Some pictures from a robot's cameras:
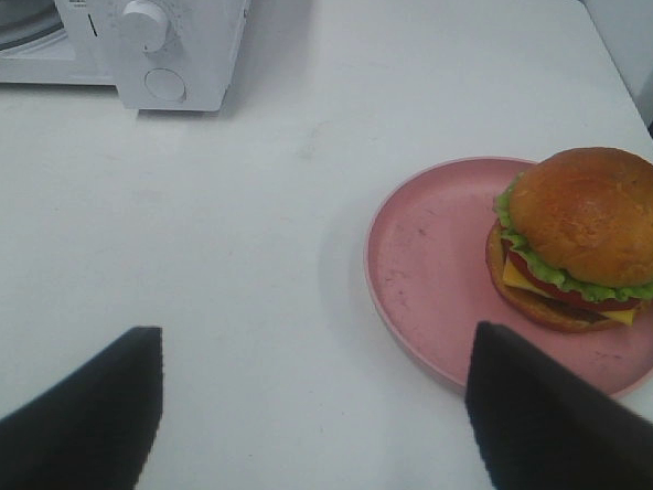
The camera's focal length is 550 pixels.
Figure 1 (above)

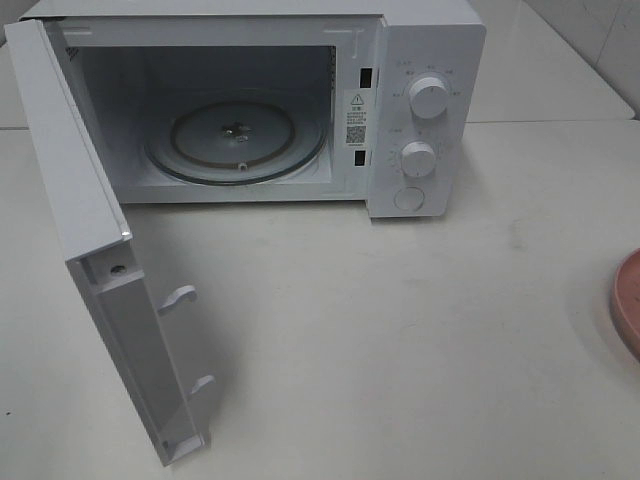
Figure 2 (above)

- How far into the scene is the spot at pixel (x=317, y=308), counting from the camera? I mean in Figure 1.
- 40.2cm.
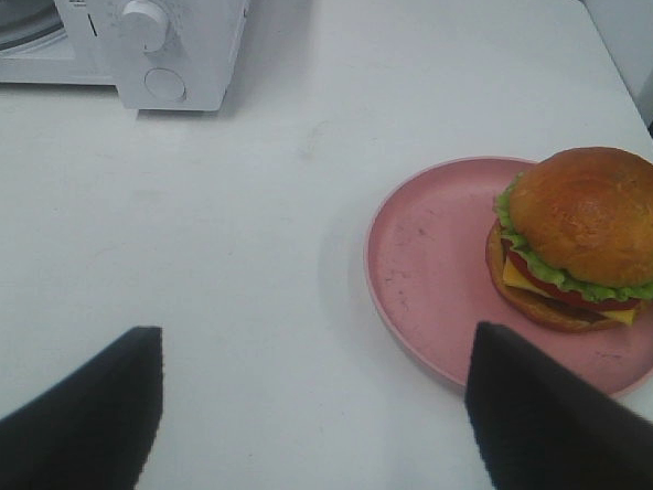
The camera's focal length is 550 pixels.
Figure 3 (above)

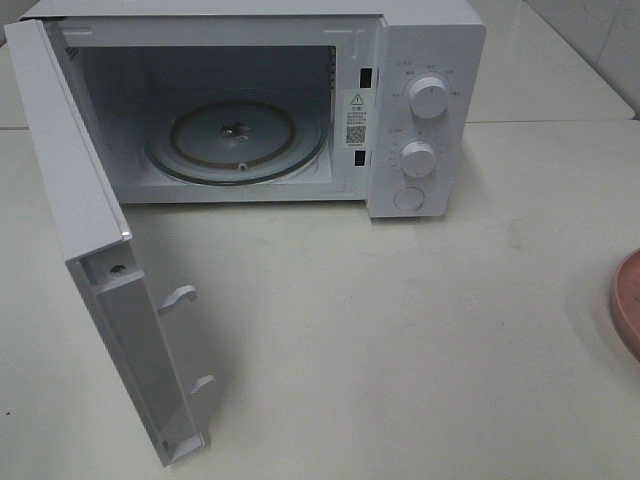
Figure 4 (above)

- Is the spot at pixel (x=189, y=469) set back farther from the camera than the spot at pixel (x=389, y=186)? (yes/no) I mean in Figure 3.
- No.
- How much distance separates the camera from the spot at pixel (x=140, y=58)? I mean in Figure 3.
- 46.8cm.
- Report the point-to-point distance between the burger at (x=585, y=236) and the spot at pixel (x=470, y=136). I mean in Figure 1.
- 21.9cm.
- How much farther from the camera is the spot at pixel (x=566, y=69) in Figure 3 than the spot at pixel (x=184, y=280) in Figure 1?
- 15.6cm.
